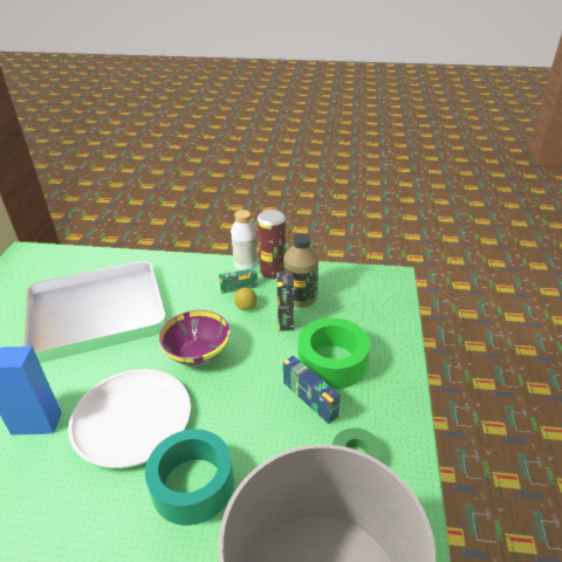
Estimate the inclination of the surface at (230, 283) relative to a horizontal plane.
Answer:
90°
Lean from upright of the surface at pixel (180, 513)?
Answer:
0°
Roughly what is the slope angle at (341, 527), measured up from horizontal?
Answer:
1°
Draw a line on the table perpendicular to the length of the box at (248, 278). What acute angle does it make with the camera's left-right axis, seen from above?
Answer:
76°
